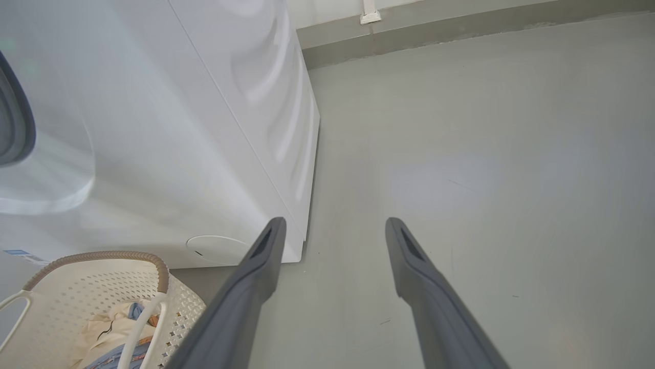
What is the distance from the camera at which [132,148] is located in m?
0.229

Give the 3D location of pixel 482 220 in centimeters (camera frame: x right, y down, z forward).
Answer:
(24.7, 5.8, 39.5)

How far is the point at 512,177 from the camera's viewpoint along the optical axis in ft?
1.398

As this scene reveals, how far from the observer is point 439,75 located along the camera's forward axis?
67.2cm

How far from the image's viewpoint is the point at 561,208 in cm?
37.4

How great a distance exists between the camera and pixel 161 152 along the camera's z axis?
232 mm

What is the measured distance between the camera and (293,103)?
0.447 m

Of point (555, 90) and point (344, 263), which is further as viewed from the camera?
point (555, 90)

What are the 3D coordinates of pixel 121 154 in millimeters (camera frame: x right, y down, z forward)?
(-196, -28, 235)

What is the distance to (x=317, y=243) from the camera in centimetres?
44.8

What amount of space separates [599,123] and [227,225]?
676 mm

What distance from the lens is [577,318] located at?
0.290 metres

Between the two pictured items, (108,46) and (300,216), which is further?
(300,216)

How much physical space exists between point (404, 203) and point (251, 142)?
11.43 inches

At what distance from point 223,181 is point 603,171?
0.577m

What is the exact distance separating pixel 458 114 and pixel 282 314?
21.18 inches

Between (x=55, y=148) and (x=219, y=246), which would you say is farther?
(x=219, y=246)

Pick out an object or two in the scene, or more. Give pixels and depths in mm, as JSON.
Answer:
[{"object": "round white cap", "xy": [217, 244], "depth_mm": 376}, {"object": "basket", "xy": [96, 307], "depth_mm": 443}, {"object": "wall skirting", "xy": [461, 25], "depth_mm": 748}]
